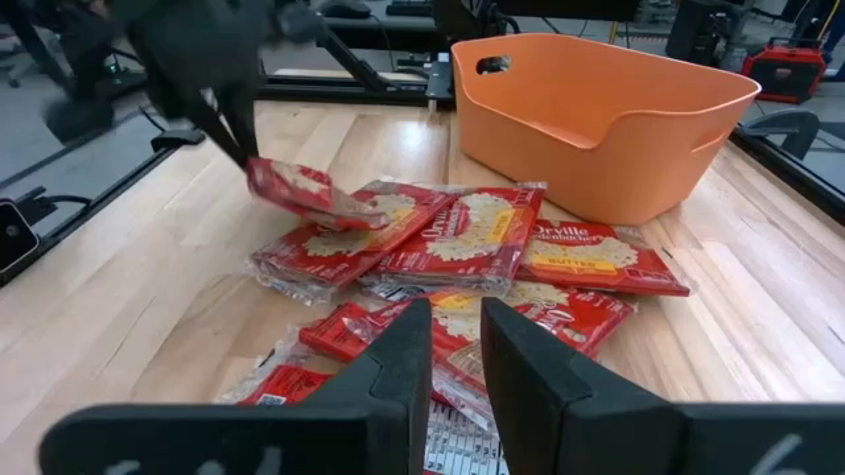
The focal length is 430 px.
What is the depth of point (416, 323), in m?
0.088
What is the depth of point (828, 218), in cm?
42.6
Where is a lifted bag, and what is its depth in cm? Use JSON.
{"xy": [306, 191], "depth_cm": 31.0}
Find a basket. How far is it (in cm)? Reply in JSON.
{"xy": [601, 106], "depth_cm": 52.8}
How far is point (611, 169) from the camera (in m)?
0.362
